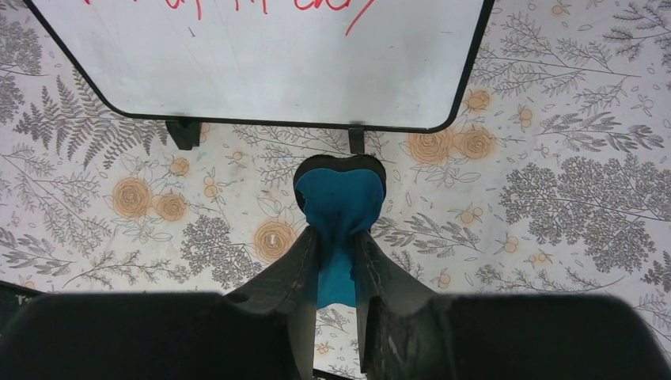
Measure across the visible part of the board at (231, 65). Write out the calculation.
Real size ≈ 29.6 cm
Edge pixels: (75, 65), (471, 65)
Size in pixels = 471 − 75 = 396 px
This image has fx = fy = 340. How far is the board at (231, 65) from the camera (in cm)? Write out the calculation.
Distance = focal length × real size / size in pixels = 340 × 29.6 / 396 = 25.4 cm
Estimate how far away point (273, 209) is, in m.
0.321
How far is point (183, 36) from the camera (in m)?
0.234
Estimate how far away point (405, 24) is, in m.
0.211
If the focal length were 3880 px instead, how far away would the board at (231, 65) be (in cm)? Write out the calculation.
Distance = focal length × real size / size in pixels = 3880 × 29.6 / 396 = 290.0 cm
